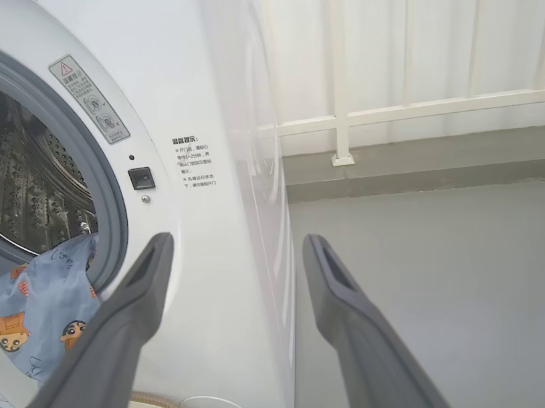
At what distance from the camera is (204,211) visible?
293mm

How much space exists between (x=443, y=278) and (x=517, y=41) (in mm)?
793

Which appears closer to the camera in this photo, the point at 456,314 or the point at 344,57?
the point at 456,314

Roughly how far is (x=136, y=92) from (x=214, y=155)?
0.254 feet

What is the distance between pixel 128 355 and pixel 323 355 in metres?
0.634

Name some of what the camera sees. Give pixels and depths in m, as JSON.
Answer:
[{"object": "white railing", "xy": [435, 103], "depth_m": 1.136}]

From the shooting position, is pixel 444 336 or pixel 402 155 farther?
pixel 402 155

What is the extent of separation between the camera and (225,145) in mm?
264

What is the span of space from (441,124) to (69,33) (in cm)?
125.9

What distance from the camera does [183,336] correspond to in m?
0.378

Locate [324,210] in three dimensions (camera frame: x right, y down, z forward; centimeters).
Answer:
(16.9, 2.1, 111.0)

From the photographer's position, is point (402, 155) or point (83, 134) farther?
point (402, 155)

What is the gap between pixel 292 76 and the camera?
1.134m

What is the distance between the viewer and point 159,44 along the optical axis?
0.753ft

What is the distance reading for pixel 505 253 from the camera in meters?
0.808

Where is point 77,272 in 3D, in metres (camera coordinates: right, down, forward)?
(-0.236, 0.083, 0.366)

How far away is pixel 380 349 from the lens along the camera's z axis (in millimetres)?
68

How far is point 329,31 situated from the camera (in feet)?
3.478
